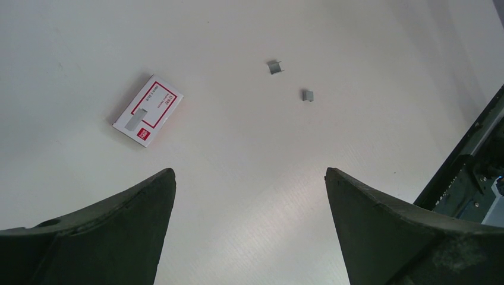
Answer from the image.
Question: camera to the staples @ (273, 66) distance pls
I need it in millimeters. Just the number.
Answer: 339

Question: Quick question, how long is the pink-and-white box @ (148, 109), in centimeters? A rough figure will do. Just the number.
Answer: 7

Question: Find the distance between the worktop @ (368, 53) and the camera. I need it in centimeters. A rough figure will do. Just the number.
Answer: 41

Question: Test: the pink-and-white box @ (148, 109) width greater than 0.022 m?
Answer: Yep

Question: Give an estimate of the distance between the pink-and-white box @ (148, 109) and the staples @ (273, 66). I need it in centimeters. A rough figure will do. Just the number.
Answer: 17

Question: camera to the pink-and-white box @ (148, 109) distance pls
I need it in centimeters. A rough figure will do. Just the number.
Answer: 26

